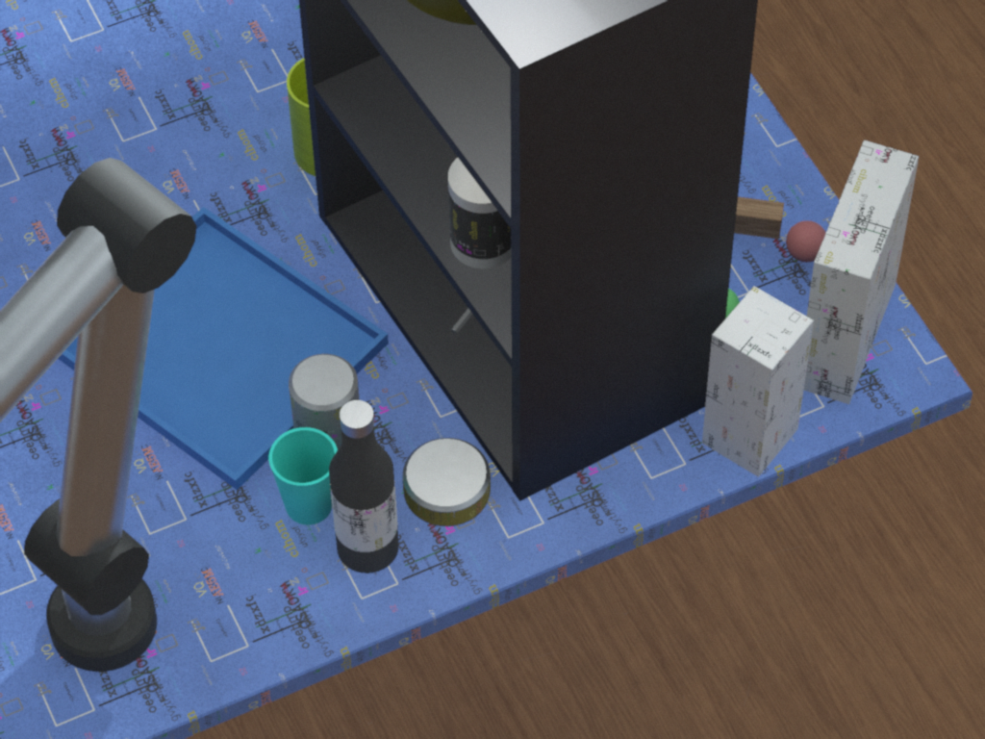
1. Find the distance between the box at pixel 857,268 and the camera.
Roughly 8.8 ft.
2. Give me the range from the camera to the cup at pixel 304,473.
Roughly 9.2 ft.
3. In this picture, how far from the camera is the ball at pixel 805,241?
Roughly 9.6 ft.
